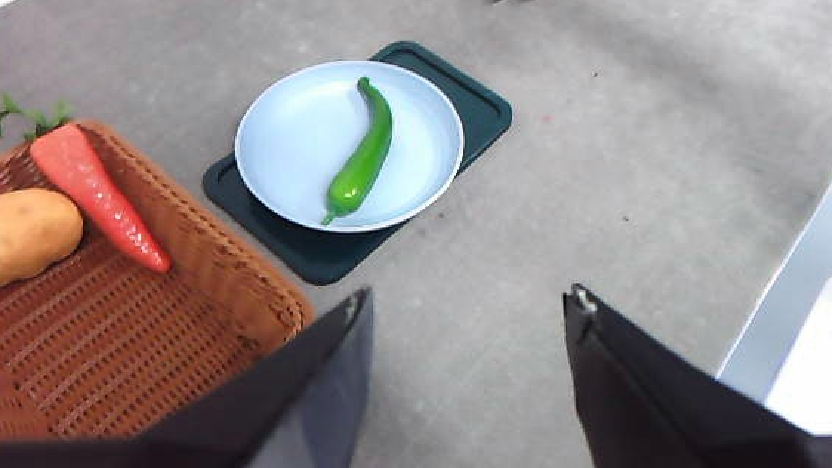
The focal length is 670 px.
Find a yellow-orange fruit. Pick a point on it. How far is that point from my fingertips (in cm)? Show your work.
Where the fingertips would meet: pixel (476, 334), depth: about 12.3 cm
Yellow-orange fruit: pixel (30, 236), depth: about 48.4 cm
Forward = object depth - fingertip depth = 48.4 - 12.3 = 36.1 cm
Right of the fingertips: about -31.7 cm
Down from the fingertips: about 1.6 cm
Straight-line distance = sqrt(forward^2 + right^2 + down^2) = sqrt(36.1^2 + (-31.7)^2 + 1.6^2) = 48.1 cm
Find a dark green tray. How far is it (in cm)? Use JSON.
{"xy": [468, 105], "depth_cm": 67.1}
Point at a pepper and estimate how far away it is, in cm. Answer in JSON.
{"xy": [360, 154], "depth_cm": 60.1}
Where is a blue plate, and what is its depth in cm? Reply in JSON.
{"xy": [284, 134], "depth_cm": 63.2}
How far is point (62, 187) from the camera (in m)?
0.512
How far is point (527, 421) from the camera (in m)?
0.488
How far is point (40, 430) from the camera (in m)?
0.443
